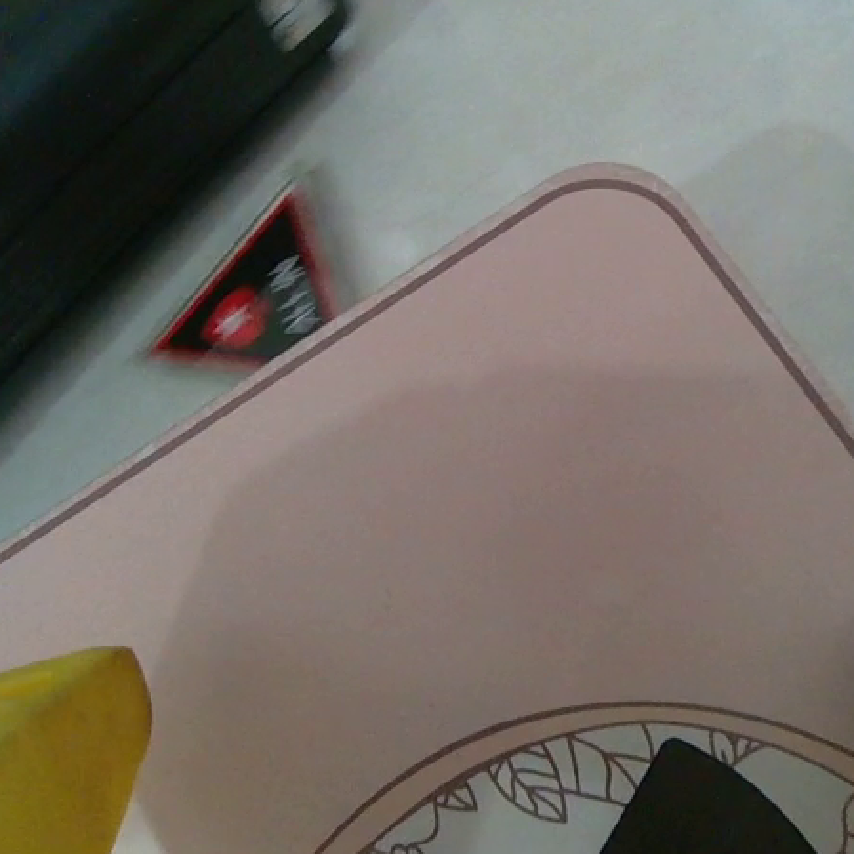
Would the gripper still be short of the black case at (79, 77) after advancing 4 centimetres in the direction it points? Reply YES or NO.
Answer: YES
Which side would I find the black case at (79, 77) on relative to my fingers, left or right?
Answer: left
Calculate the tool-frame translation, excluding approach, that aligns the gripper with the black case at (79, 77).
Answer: left 8.8 centimetres, up 6.6 centimetres
